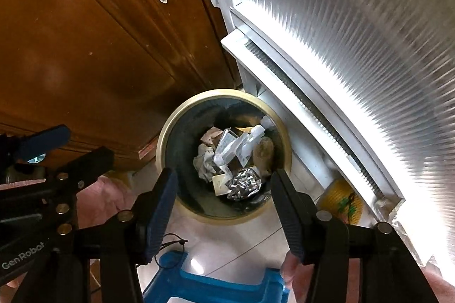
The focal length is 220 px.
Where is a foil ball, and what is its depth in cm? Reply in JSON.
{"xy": [244, 182], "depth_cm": 42.9}
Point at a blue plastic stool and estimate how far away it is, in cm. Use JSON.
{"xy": [214, 295], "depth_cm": 32.3}
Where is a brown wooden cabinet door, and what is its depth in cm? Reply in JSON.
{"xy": [55, 20], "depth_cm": 13.6}
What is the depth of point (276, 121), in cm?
29.9
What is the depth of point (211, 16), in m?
0.269
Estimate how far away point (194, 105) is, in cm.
38.8
